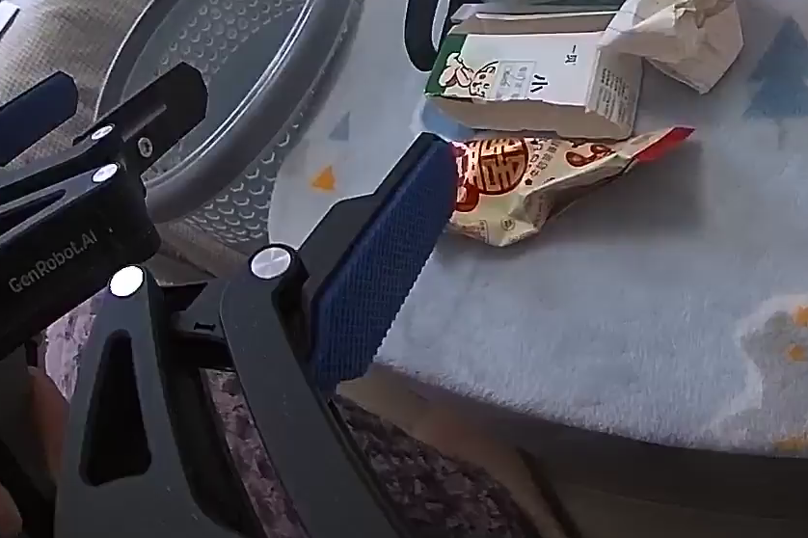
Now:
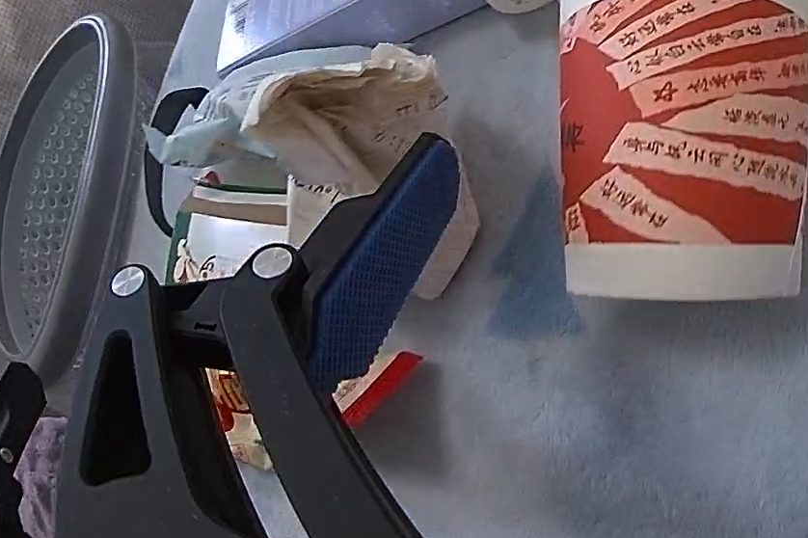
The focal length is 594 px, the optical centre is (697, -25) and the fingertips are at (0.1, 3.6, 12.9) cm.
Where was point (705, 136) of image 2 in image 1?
out of view
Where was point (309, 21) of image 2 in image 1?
out of view
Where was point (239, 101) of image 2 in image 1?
out of view
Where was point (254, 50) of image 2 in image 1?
out of view
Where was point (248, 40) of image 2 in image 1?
out of view
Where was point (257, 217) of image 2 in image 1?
[562, 28]
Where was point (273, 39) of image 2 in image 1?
out of view
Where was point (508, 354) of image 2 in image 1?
[760, 130]
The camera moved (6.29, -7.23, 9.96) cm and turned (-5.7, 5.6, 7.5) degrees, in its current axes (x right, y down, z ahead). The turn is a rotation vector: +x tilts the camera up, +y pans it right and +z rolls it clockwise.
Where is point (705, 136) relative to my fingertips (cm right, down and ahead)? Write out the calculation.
In image 1: out of view, so can't triangulate
Estimated depth ~ 11.2 cm
Right of the camera = (x - centre x) * depth / focal length = (705 - 697) * 11.2 / 594 = 0.2 cm
Down from the camera = (y - centre y) * depth / focal length = (136 - (-25)) * 11.2 / 594 = 3.0 cm
From the fingertips = (right, down, depth) - fingertips = (0.2, 3.0, 11.2) - (0.1, 3.6, 12.9) = (0.1, -0.6, -1.7) cm
Between the fingers? yes
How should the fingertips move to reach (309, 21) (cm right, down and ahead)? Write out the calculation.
In image 1: out of view, so can't triangulate
Estimated depth ~ 18.6 cm
Right of the camera ~ -14.4 cm
Down from the camera ~ 1.7 cm
From the fingertips = (right, down, depth) - fingertips = (-14.4, 1.7, 18.6) - (0.1, 3.6, 12.9) = (-14.5, -1.9, 5.7) cm
Between the fingers? no
